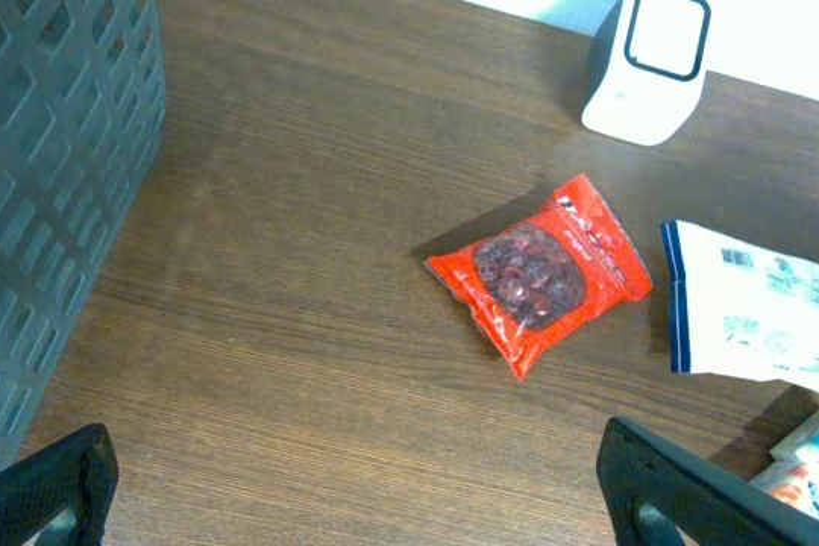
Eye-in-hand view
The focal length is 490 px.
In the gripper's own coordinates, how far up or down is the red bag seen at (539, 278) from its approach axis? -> Down by 9.8 cm
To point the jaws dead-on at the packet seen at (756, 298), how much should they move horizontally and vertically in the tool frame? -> Right by 32.4 cm, down by 12.1 cm
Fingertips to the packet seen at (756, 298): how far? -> 44.5 cm
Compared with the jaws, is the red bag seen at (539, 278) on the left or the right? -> Right
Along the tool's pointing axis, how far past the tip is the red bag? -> 27.1 cm
